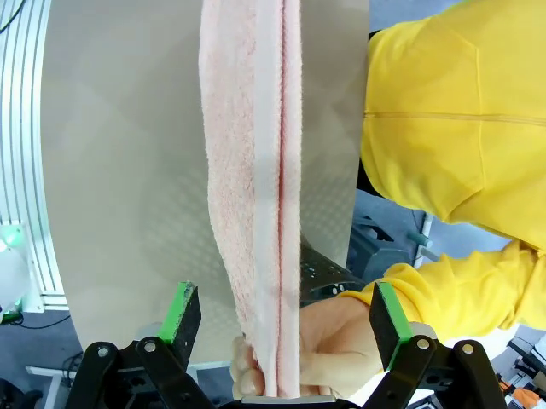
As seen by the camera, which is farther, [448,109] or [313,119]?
[313,119]

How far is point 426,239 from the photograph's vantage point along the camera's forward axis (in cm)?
182.9

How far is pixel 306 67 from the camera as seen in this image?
0.516m

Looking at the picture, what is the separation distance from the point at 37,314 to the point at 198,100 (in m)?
1.676

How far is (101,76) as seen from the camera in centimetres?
41.7

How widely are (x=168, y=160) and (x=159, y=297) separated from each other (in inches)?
10.50

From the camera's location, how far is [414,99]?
0.467 metres

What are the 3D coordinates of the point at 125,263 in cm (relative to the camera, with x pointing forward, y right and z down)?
(52.0, -27.4, 10.0)

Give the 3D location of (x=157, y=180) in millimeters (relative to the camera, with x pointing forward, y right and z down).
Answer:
(497, -198, -50)

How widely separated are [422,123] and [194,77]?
383 millimetres

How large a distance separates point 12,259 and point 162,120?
50.1cm

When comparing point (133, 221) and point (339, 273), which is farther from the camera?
point (133, 221)

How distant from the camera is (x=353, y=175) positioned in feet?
2.001

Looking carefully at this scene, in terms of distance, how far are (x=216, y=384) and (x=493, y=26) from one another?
85.92 inches

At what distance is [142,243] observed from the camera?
52.0cm

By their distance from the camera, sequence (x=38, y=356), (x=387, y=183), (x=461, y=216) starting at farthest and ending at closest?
(x=38, y=356) → (x=387, y=183) → (x=461, y=216)

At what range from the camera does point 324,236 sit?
0.629m

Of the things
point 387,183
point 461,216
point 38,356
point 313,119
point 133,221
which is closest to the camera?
point 461,216

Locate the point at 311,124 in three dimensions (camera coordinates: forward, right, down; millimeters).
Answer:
(551, 69, -156)

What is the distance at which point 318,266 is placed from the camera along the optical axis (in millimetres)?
479

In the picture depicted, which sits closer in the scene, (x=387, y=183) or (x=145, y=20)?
(x=145, y=20)

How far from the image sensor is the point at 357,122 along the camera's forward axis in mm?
579

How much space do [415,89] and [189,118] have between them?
38.4 centimetres
